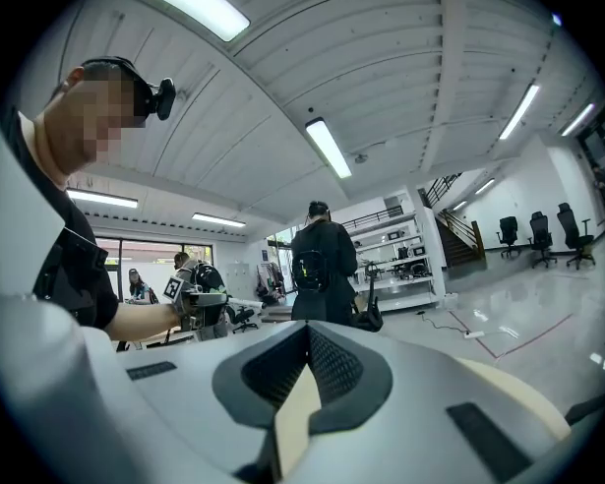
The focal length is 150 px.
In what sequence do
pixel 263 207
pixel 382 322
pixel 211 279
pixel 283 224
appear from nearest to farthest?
pixel 211 279 → pixel 382 322 → pixel 263 207 → pixel 283 224

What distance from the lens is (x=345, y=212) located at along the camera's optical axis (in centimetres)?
850.5

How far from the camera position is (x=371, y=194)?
3245mm

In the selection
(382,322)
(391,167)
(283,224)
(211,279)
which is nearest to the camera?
(211,279)

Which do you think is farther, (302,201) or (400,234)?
(302,201)

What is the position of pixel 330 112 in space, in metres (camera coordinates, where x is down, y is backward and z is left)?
(-1.502, -1.396, -0.308)

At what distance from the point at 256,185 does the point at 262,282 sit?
11.296 feet

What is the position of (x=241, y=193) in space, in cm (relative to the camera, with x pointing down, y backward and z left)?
(-93.2, -266.4, 116.3)

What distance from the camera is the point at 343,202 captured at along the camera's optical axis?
11.871ft

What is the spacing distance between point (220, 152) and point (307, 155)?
1.223m

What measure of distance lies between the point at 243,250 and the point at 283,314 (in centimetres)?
259.6

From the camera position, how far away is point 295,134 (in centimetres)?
147.6

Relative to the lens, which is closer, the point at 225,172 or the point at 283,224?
the point at 225,172

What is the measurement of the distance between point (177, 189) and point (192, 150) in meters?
0.771

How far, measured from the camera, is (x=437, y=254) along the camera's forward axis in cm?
234.7

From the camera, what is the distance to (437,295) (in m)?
2.211

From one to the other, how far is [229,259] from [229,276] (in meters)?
0.617

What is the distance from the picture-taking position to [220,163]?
1.843m

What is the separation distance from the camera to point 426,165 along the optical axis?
91.64 inches

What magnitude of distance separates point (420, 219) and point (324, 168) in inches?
88.71

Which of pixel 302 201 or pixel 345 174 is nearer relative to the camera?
pixel 345 174

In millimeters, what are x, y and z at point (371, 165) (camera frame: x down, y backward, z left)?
(-1436, -2458, -1277)

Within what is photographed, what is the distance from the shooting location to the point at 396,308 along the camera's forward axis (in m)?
2.342
